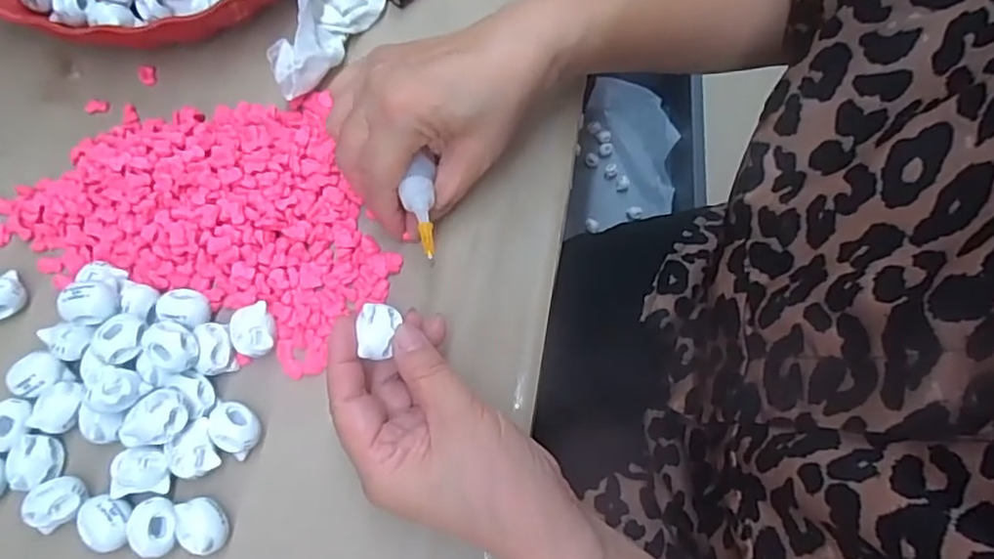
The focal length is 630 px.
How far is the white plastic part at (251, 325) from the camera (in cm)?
32.3
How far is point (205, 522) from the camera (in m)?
0.29
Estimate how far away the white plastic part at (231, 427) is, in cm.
30.7
